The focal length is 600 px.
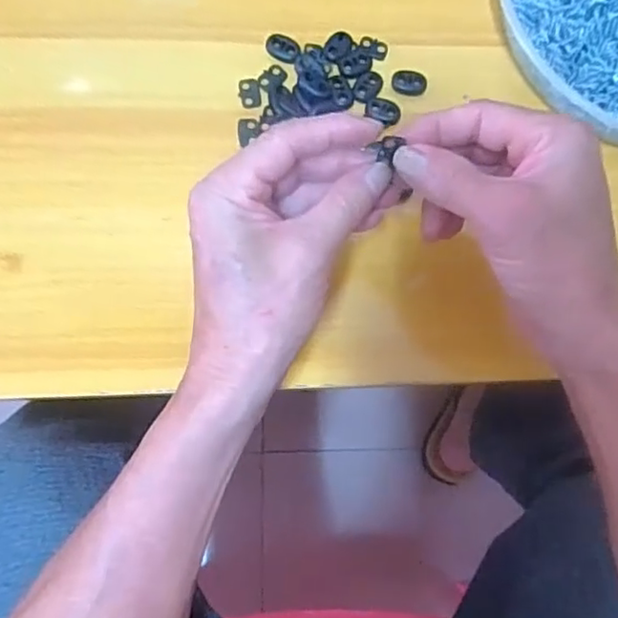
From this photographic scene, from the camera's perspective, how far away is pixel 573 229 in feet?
0.839

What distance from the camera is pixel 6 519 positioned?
30.4 centimetres

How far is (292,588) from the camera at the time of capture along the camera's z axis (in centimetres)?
79.0

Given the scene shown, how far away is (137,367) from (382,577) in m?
0.598

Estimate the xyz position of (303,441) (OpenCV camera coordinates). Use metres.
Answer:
(-0.007, 0.185, 0.827)

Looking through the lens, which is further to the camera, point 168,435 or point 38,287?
point 38,287

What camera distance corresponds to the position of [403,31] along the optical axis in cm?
40.2

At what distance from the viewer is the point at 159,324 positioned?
13.55 inches

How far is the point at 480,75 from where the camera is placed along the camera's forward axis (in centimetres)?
40.1

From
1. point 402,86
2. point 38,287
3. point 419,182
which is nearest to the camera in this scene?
point 419,182

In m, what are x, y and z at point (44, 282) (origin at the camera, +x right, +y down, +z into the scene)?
(-0.149, -0.014, 0.350)

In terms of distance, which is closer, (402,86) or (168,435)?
(168,435)

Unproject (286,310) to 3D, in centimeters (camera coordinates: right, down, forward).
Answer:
(-1.0, 0.1, 26.6)

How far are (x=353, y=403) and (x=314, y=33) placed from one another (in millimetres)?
532

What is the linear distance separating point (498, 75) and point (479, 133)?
0.145 m

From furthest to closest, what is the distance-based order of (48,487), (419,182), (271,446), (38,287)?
1. (271,446)
2. (38,287)
3. (48,487)
4. (419,182)

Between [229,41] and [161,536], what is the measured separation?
0.298m

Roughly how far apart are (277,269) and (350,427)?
0.597 metres

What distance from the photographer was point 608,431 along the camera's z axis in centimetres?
28.5

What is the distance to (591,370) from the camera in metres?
0.269

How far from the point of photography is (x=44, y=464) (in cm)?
32.1

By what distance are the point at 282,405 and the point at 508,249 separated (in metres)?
0.598

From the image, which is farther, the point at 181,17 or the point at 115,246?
the point at 181,17
